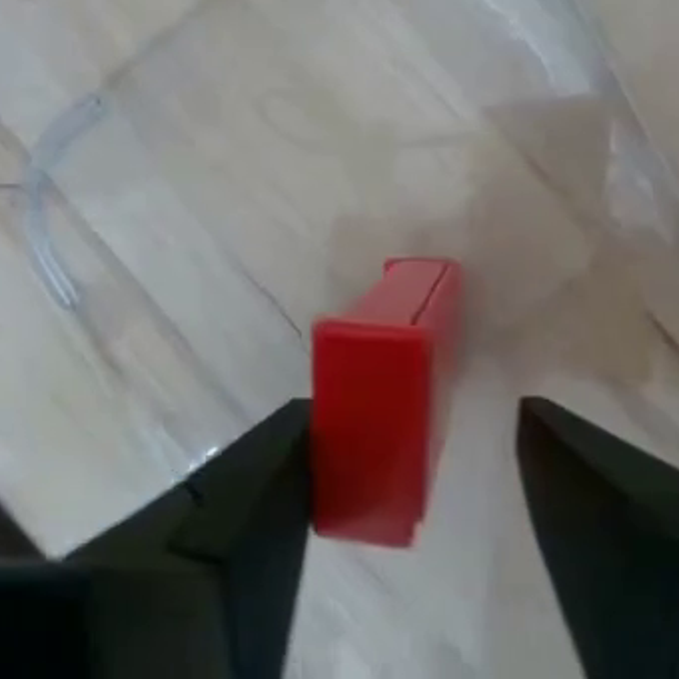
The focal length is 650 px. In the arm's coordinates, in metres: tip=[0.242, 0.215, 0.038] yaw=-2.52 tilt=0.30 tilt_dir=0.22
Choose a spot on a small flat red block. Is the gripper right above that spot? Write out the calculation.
Small flat red block: at (380, 398)
Spot straight below the gripper: (425, 426)
Error right in the picture: about -0.004 m
Error up in the picture: about 0.010 m
Picture right, in the arm's axes = (cos(yaw), sin(yaw)) = (cos(-2.52), sin(-2.52)) = (-0.813, -0.582)
Picture up, in the arm's axes = (-sin(yaw), cos(yaw)) = (0.582, -0.813)
Move = error right * picture right + error up * picture up = -0.004 * (-0.813, -0.582) + 0.010 * (0.582, -0.813) = (0.009, -0.006) m
Goal = tip + move = (0.242, 0.215) + (0.009, -0.006) = (0.251, 0.209) m
Distance to move = sqrt(0.009^2 + (-0.006)^2) = 0.011 m
Lined up (within 0.02 m)? 0.011 < 0.02, so yes
